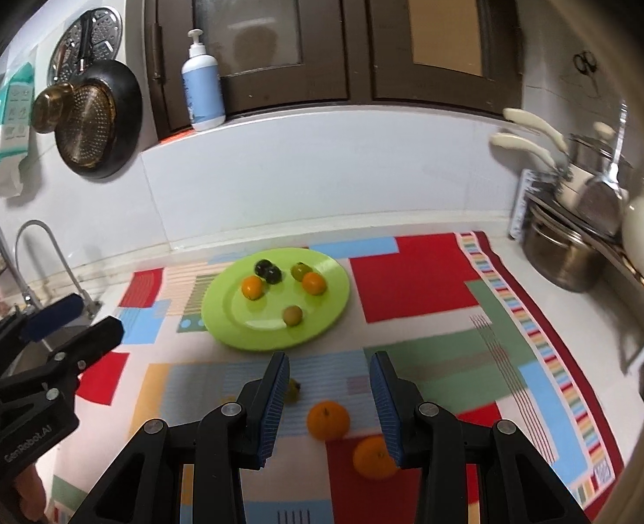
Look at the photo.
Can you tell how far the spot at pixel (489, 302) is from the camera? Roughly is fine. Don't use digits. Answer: thirty-five centimetres
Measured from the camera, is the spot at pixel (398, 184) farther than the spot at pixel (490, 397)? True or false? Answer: true
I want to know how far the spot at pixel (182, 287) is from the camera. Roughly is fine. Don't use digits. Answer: forty-four centimetres
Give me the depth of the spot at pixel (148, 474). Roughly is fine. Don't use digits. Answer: four centimetres
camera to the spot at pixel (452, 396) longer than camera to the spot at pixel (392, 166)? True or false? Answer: false
